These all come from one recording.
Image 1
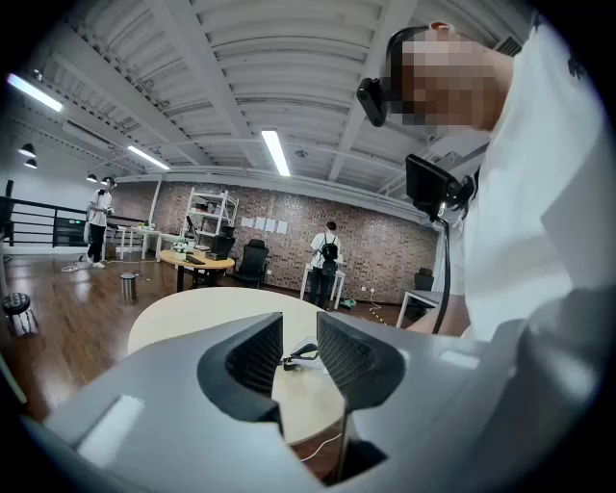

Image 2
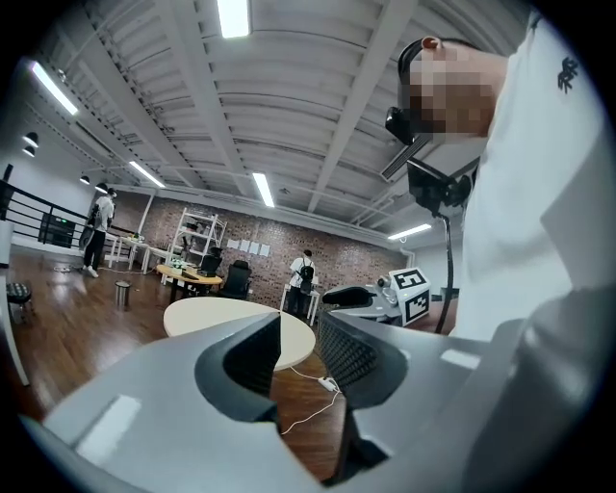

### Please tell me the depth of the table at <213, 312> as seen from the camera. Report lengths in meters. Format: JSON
{"answer_m": 0.72}

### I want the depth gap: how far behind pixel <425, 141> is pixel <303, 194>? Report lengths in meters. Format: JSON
{"answer_m": 1.68}

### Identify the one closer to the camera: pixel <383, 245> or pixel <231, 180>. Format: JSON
{"answer": "pixel <231, 180>"}

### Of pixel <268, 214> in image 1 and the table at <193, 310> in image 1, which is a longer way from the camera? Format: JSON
{"answer": "pixel <268, 214> in image 1"}

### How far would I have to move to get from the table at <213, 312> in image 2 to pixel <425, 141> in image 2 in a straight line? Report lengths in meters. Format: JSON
{"answer_m": 2.04}

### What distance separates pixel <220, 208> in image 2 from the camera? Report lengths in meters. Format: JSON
{"answer_m": 2.88}

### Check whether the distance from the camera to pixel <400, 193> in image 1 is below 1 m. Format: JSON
{"answer": false}

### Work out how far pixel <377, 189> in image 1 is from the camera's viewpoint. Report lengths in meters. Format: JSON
{"answer_m": 2.52}

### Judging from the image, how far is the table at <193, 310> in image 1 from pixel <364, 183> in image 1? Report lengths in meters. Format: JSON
{"answer_m": 2.93}

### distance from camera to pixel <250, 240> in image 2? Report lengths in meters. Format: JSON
{"answer_m": 2.85}

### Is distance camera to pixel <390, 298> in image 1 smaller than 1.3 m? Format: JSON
{"answer": false}

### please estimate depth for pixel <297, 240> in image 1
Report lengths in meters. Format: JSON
{"answer_m": 2.60}

